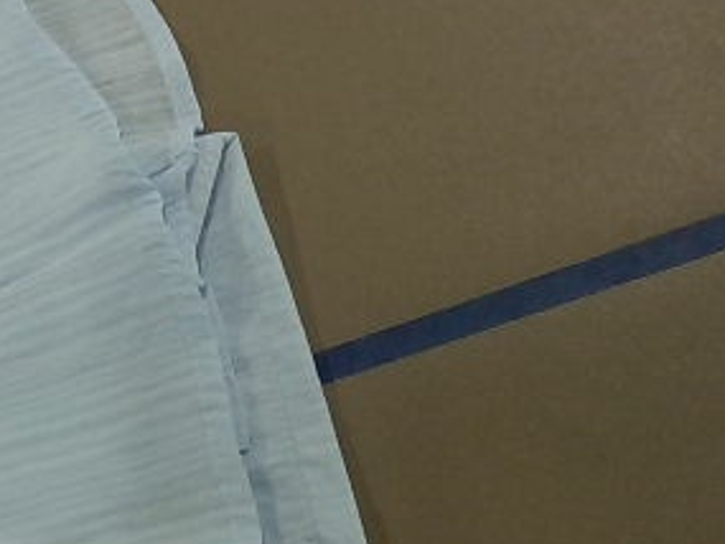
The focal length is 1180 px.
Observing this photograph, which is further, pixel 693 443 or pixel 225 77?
pixel 225 77

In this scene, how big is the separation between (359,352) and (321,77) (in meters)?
0.094

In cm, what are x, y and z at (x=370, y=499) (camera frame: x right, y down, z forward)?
(0.2, 5.9, 30.3)

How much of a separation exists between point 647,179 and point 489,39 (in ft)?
0.224

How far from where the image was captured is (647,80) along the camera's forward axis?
1.095ft

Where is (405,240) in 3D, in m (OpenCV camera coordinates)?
(0.012, -0.009, 0.334)

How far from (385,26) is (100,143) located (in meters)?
0.098

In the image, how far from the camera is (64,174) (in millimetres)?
380

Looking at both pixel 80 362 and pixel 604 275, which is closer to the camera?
pixel 604 275

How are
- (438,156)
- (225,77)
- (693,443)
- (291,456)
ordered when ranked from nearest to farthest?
(693,443) → (291,456) → (438,156) → (225,77)

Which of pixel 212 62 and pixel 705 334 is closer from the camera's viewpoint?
pixel 705 334

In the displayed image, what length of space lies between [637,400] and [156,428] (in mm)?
131

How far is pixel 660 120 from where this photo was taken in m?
0.327

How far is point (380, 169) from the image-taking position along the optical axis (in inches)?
13.66

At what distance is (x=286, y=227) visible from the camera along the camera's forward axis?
13.70 inches

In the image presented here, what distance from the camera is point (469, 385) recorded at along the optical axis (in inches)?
12.15

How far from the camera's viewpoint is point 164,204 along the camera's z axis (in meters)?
0.358

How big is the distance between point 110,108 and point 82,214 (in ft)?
0.135

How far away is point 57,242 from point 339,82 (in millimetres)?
101

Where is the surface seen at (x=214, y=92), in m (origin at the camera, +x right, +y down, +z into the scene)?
(-0.047, -0.057, 0.379)

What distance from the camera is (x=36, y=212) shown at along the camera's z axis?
1.237 feet

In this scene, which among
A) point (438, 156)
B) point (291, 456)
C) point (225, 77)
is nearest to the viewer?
point (291, 456)

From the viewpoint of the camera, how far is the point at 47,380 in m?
0.345
